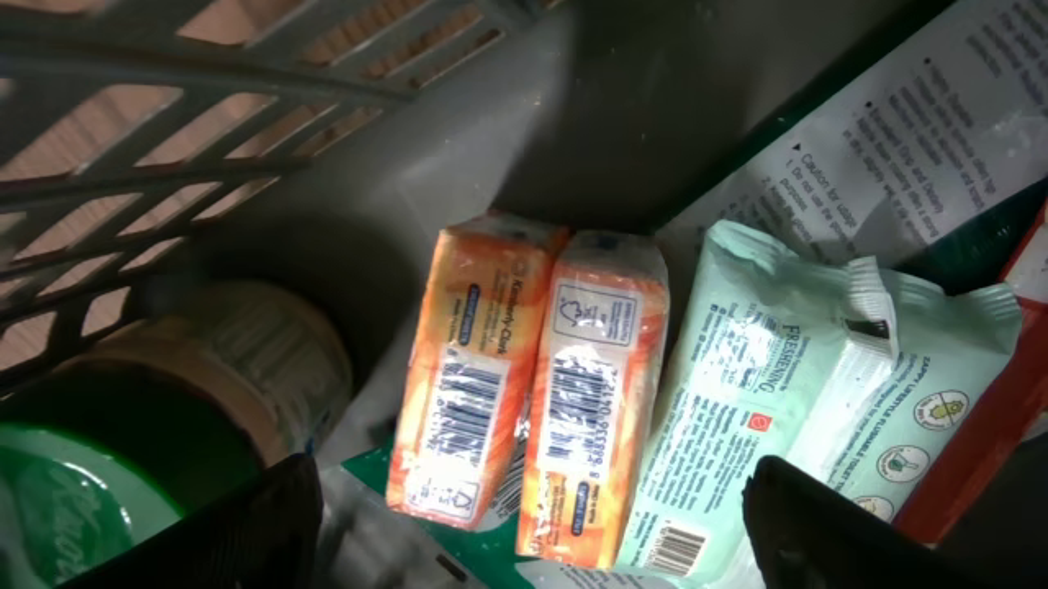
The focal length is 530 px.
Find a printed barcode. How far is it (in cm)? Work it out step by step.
Location: (678, 545)
Opposite edges: (653, 545), (697, 559)
Size in the image = √((697 - 653)² + (559 - 545)²) = 46 px
Actual size ≈ 1.5 cm
Distance from the camera = focal length · actual size / size in the image = 530 · 1.5 / 46 = 17.3 cm
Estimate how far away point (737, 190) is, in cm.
14.5
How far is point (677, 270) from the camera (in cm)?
15.4
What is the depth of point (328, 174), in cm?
16.4
